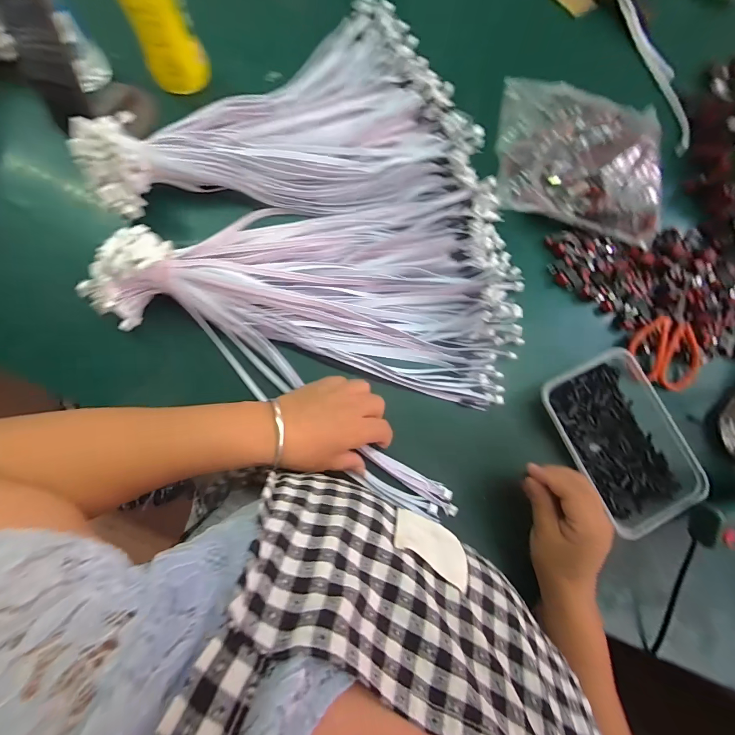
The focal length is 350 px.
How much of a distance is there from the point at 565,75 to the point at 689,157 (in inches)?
8.23

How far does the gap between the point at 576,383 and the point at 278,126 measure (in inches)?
17.24

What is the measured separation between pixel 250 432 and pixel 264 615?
13.4 cm

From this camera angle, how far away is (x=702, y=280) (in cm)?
39.3

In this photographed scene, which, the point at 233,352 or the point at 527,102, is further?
the point at 527,102

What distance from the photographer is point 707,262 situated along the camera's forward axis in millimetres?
403

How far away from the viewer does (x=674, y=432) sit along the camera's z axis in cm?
34.7

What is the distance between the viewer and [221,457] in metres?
0.267

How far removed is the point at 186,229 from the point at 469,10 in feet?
1.928

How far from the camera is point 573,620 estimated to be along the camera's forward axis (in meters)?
0.300

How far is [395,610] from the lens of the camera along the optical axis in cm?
20.5

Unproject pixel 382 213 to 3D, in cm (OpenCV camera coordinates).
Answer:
(1.7, -17.8, 40.6)

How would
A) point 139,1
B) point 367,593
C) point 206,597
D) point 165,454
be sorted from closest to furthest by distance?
point 206,597 → point 367,593 → point 165,454 → point 139,1

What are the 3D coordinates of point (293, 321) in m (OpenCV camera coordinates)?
(-0.078, -0.048, 0.368)

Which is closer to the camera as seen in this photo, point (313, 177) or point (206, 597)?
point (206, 597)

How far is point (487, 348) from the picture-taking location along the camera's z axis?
39.4 centimetres

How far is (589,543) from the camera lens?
288mm

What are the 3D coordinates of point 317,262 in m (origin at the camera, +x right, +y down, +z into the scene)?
(-0.054, -0.114, 0.383)

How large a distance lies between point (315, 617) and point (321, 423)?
0.478 feet

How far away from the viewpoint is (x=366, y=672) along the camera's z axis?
6.68 inches

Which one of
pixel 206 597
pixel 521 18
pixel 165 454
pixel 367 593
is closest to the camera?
pixel 206 597

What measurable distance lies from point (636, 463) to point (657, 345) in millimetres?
133

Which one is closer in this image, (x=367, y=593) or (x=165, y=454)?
(x=367, y=593)
